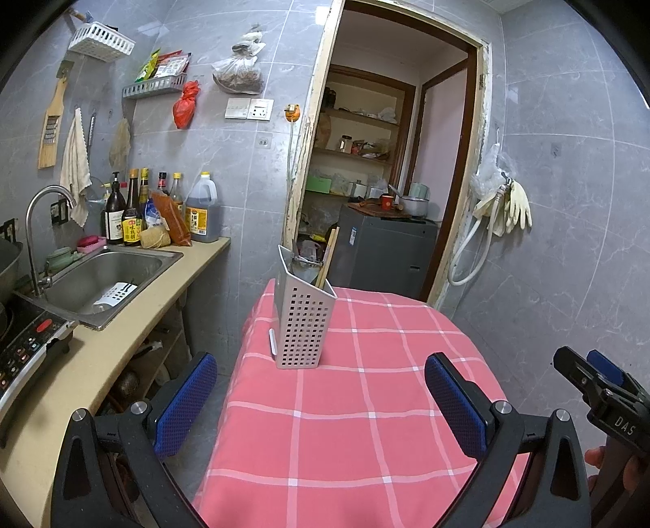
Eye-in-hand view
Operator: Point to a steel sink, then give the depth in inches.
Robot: column 109, row 276, 25 inches
